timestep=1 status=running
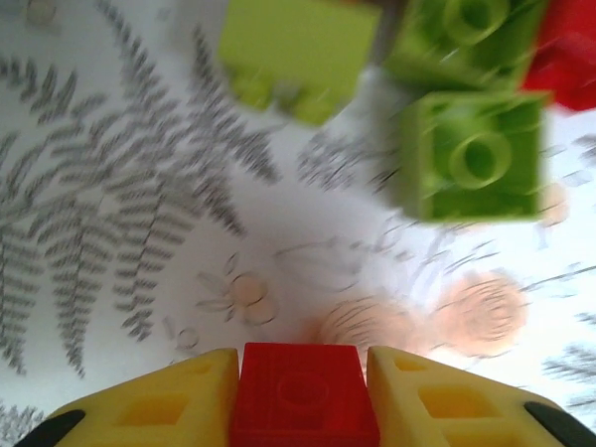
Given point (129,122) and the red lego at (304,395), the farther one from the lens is point (129,122).
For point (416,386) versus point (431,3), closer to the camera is point (416,386).
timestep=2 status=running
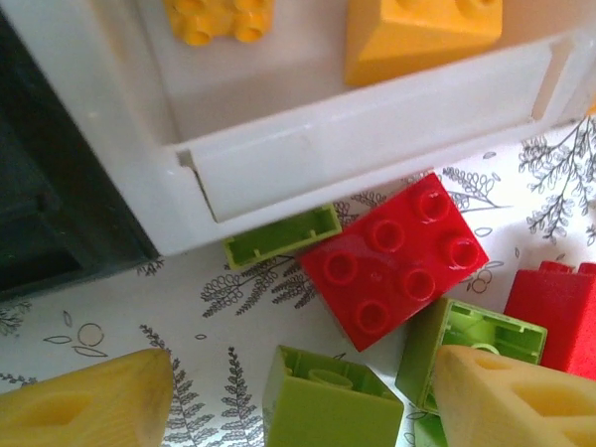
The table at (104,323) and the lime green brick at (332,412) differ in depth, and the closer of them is the lime green brick.
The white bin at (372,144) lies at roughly 0.093 m from the camera.
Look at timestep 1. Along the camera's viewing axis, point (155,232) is 0.116 m out.
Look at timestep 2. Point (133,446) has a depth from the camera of 0.071 m.
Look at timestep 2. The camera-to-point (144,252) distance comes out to 0.091 m.
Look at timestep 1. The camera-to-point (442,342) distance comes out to 0.125 m.
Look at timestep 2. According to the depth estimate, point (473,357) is 0.082 m from the camera.
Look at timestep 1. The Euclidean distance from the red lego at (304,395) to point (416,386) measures 0.026 m.
